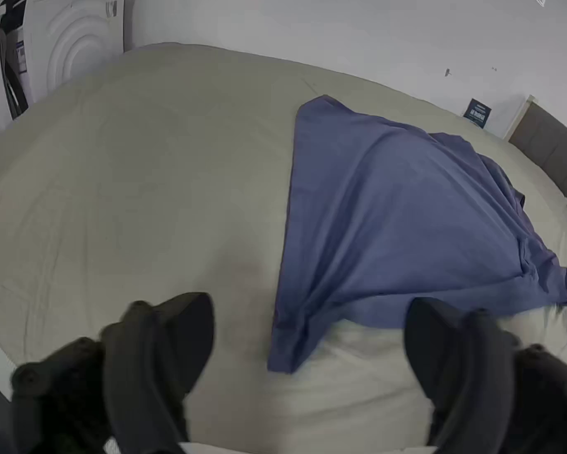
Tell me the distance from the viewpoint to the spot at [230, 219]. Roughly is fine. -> I'd say 25 cm.
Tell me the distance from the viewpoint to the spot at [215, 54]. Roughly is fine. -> I'd say 71 cm.
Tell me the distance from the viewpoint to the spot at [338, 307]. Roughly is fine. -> I'd say 21 cm.
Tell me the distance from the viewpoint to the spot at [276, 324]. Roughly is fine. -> I'd say 19 cm.
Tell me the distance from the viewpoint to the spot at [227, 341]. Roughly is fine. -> I'd say 18 cm.
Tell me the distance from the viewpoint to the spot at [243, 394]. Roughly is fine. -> I'd say 15 cm.
